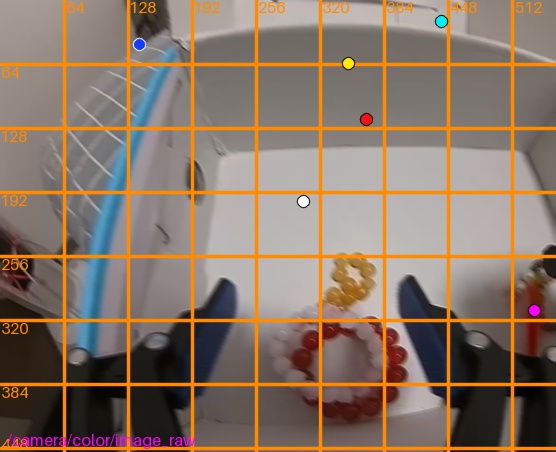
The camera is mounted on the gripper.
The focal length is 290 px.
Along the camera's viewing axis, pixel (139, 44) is 68.8 cm out.
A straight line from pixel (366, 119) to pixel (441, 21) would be 27.7 cm long.
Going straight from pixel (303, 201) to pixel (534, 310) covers 21.5 cm.
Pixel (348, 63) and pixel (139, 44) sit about 82.2 cm from each other.
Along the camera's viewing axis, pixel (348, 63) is 17.5 cm out.
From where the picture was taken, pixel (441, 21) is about 30.0 cm away.
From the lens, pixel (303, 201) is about 23.4 cm away.
